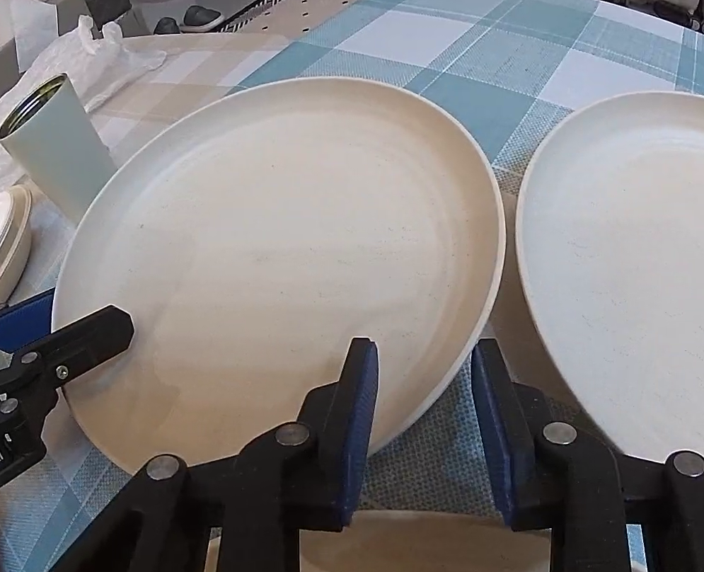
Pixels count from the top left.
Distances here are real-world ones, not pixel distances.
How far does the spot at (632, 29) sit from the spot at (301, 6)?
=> 1.723 m
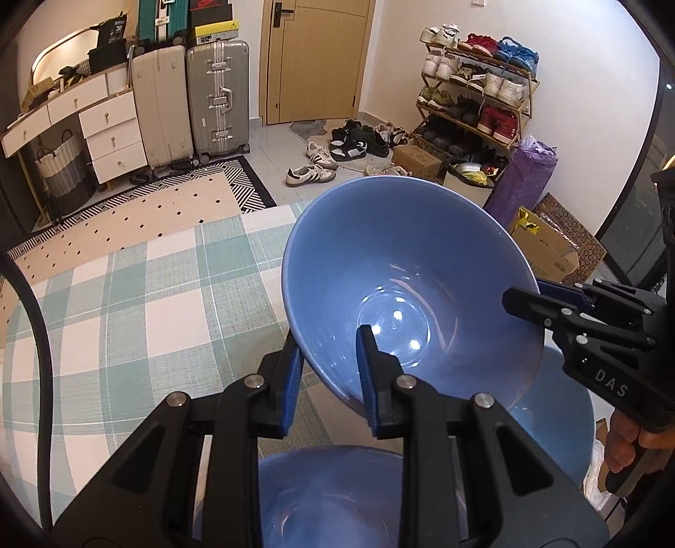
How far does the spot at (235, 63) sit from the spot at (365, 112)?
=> 1.899 m
